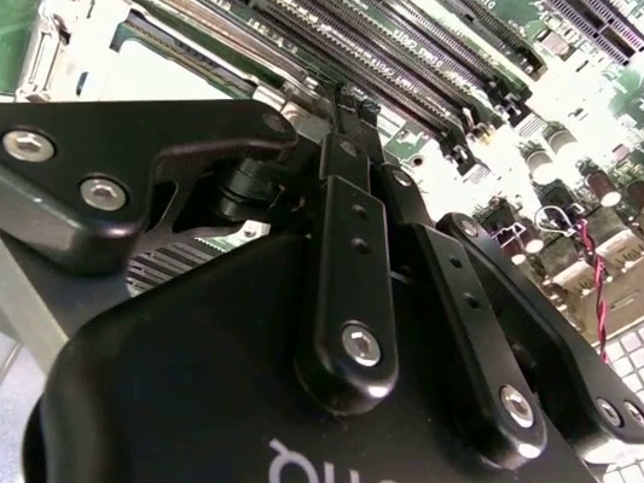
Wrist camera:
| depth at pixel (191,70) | 13.5 cm |
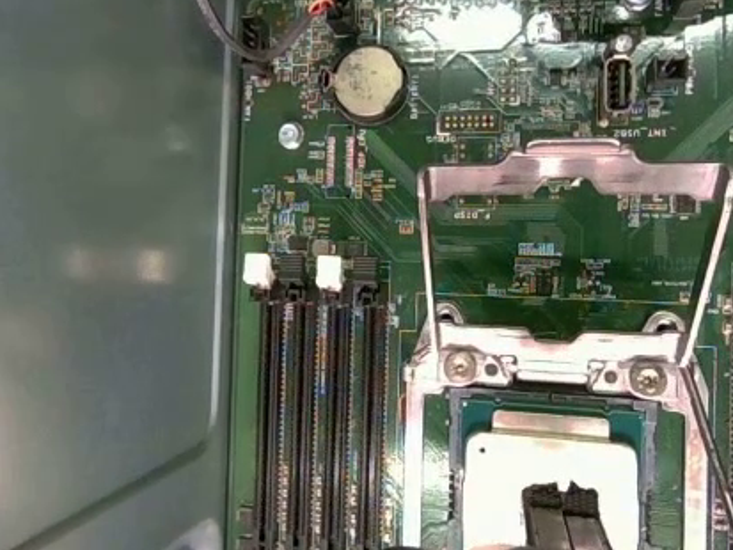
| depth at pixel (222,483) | 20.8 cm |
